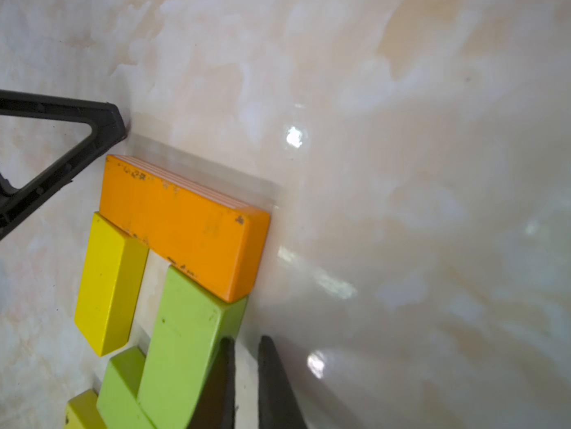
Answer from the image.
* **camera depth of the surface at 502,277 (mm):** 70
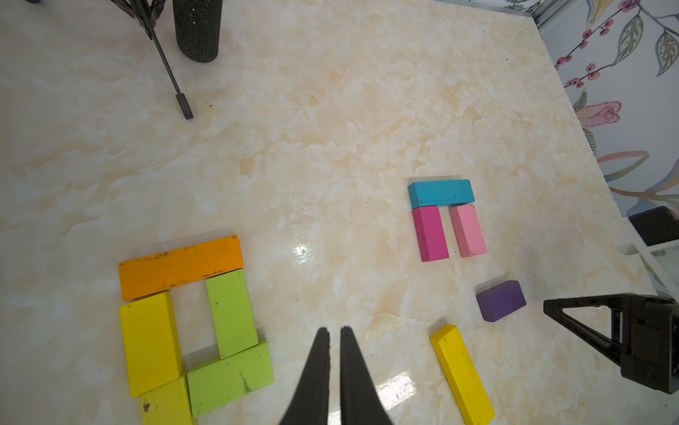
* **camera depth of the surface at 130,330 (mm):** 174
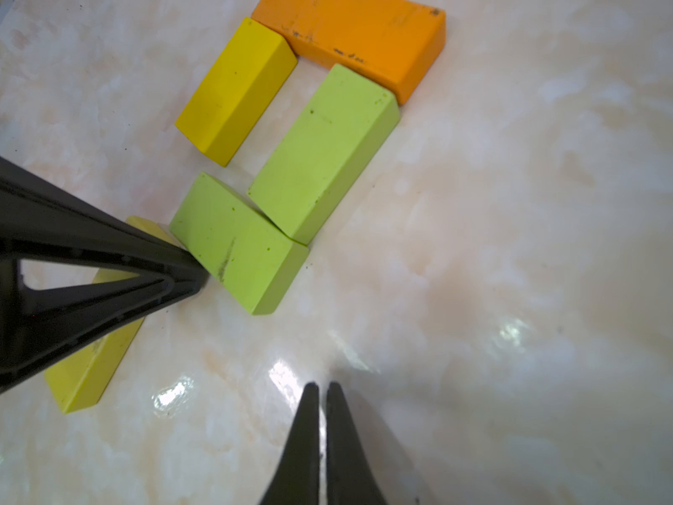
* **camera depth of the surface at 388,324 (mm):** 100
